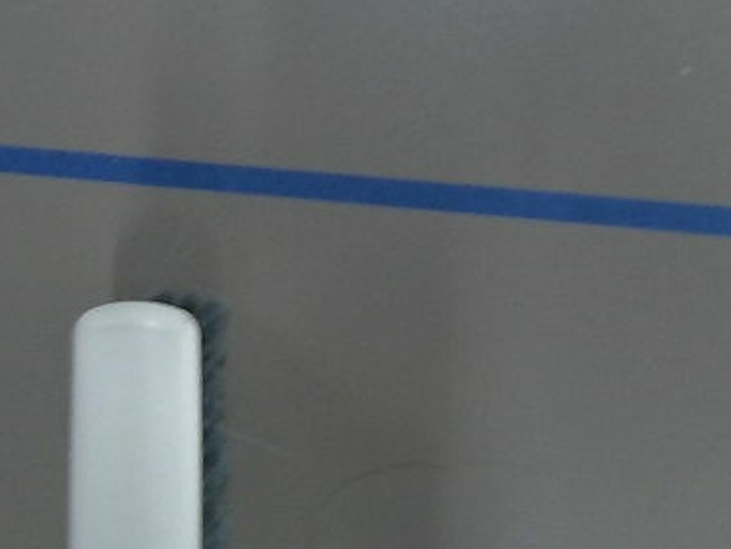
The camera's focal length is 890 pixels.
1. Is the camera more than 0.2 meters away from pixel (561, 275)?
Yes.
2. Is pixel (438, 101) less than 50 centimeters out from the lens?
Yes.
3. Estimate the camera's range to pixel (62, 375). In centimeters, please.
About 30.9 centimeters from the camera.
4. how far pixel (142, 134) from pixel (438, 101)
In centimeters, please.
Estimated: 10.3 centimeters.
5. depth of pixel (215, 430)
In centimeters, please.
About 30.6 centimeters.
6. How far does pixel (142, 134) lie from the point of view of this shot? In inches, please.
It's 12.1 inches away.
